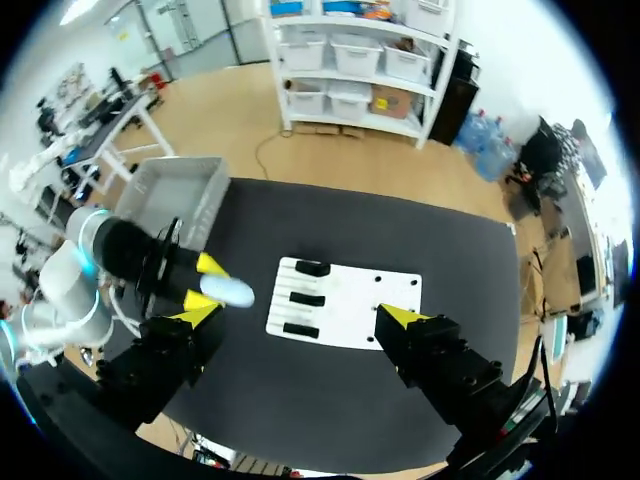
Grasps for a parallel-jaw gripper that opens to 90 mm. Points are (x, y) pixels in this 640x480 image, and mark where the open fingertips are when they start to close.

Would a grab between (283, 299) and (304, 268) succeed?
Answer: No

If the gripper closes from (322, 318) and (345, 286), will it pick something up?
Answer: No

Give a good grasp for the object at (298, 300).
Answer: [[305, 310], [310, 290]]

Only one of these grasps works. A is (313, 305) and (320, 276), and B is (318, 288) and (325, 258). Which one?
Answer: B

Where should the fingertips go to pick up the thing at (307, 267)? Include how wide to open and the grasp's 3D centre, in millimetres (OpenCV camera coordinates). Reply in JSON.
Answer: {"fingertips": [[311, 283], [315, 260]], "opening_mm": 46, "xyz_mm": [12, 75, 410]}

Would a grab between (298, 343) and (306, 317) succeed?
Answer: Yes

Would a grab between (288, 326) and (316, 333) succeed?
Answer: No

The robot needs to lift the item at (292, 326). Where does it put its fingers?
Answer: [[300, 340], [304, 319]]

